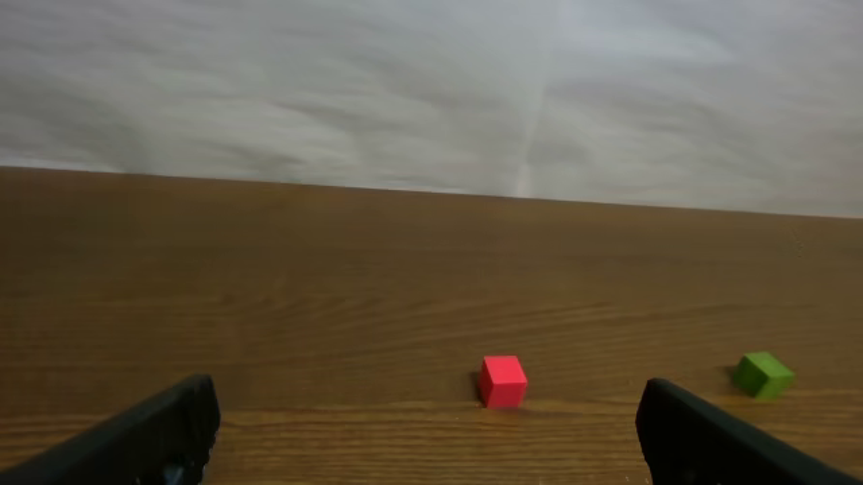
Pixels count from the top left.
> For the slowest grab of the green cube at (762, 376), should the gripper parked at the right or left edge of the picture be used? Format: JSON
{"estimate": "left"}
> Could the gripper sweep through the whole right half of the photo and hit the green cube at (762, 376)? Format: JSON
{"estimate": "yes"}
